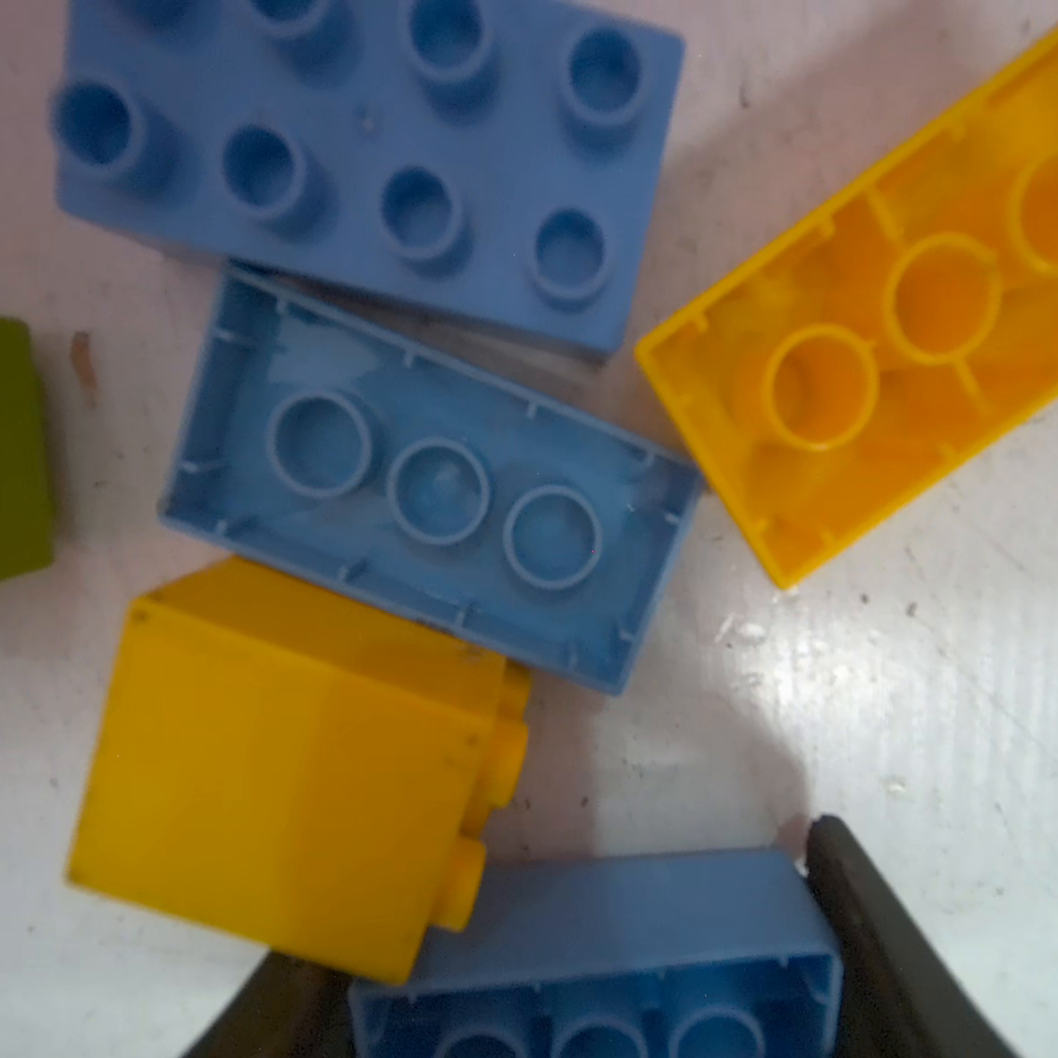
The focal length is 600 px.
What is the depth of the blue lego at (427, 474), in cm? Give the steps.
True size ≈ 3.2 cm
Opposite edges: (375, 605), (470, 366)
Size in pixels = √((470 - 375)² + (605 - 366)²) = 257 px
Depth = focal length · true size / size in pixels = 600 · 3.2 / 257 = 7.5 cm
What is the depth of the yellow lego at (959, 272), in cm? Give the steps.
True size ≈ 3.1 cm
Opposite edges: (881, 163), (1050, 400)
Size in pixels = √((1050 - 881)² + (400 - 163)²) = 291 px
Depth = focal length · true size / size in pixels = 600 · 3.1 / 291 = 6.4 cm
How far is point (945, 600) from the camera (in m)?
0.10
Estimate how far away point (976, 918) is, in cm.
10.5
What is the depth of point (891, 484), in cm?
6.9
